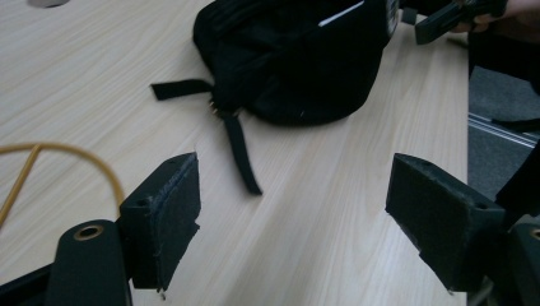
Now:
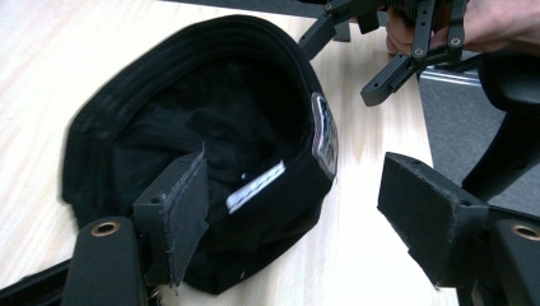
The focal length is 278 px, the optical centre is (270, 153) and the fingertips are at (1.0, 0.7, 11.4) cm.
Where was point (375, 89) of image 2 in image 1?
[426, 24]
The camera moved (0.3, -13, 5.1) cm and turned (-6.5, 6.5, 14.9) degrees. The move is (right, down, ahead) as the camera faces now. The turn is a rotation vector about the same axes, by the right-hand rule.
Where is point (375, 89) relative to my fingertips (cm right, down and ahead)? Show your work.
Same point in image 1: (426, 24)
Lens distortion: small
With the camera's turn undone = (426, 24) rotated by (6.5, -6.5, -14.9) degrees = (354, -42)
Shift in y = -42 - 89 = -131 px
Pixels from centre = -42 - 153 = -195 px
Depth = (focal length * move down - pixels from centre * move ahead) / shift = (278 * (-13) - (-195) * 5.1) / (-131) = (-3614 - (-994.5)) / (-131) = -2619.5 / (-131) = 20.0 cm
Right of the camera = (x - centre x) * depth / focal length = (375 - 270) * 20.0 / 278 = 7.6 cm
Down from the camera = (y - centre y) * depth / focal length = (89 - 153) * 20.0 / 278 = -4.6 cm
From the fingertips = (right, down, depth) - fingertips = (7.6, -4.6, 20.0) - (1.0, 0.7, 11.4) = (6.6, -5.3, 8.6) cm
Would the fingertips close on that exact spot? no
